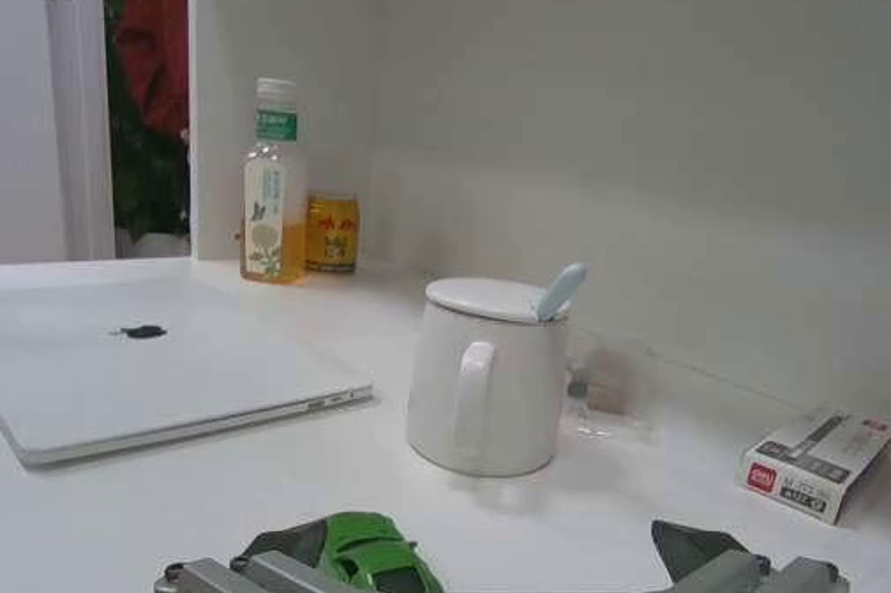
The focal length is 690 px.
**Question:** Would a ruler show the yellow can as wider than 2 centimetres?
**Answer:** Yes.

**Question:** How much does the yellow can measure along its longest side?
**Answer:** Somewhere around 8.5 centimetres.

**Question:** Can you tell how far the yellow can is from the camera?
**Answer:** Close to 76.0 centimetres.

